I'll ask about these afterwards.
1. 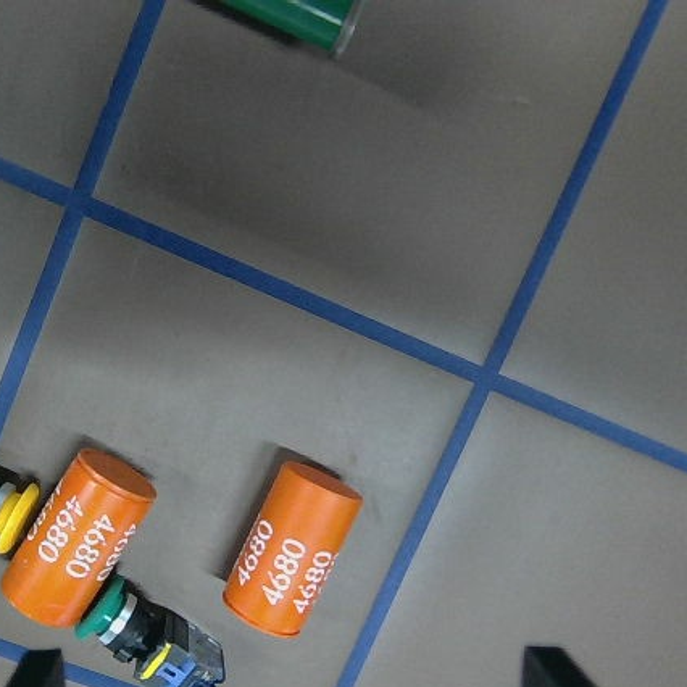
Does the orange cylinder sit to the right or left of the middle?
left

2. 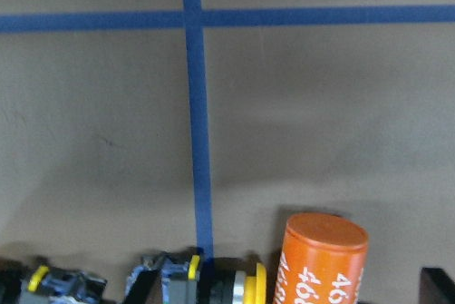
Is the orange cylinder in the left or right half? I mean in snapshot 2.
right

